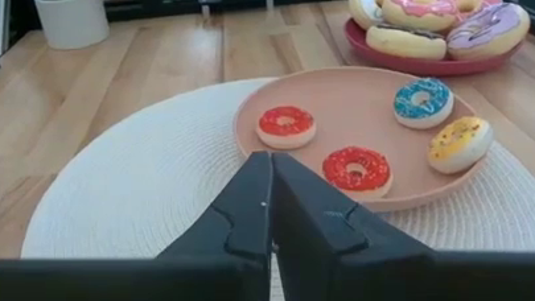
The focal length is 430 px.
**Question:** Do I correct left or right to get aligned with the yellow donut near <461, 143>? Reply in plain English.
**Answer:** The lateral correction needed for the yellow donut near <461, 143> is to the right.

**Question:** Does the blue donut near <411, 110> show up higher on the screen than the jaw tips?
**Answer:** Yes.

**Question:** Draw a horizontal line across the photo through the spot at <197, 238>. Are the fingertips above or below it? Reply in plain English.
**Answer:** The fingertips appear above the spot at <197, 238> in the photo.

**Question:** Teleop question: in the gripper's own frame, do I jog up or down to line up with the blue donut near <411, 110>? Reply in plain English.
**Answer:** In gripper coordinates, pointing straight at the blue donut near <411, 110> requires the gripper to move down.

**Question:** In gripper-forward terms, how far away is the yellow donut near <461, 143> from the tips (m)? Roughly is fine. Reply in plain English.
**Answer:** The approach depth from the fingertips to the yellow donut near <461, 143> is about 0.17 m.

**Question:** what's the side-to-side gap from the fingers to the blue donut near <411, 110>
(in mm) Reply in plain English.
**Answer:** Seen from the wrist camera, the blue donut near <411, 110> is offset from the fingertips by 137 mm to the right.

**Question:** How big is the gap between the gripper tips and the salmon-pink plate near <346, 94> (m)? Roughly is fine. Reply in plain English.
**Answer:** Measured from the fingertips, the salmon-pink plate near <346, 94> is 0.32 m away.

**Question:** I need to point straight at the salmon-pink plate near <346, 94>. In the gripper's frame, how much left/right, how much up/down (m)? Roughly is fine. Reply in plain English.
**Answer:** To line the gripper up with the salmon-pink plate near <346, 94> in its own frame, it should move 0.10 m to the right and 0.09 m down.

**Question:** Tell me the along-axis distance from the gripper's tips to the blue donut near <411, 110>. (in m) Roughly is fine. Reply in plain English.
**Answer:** The forward distance from the fingertips along the gripper's axis to the blue donut near <411, 110> is 0.24 m.

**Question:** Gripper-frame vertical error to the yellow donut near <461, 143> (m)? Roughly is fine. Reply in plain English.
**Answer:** The TCP, moving up or down in the end effector's frame to center on the yellow donut near <461, 143>, needs to go 0.07 m down.

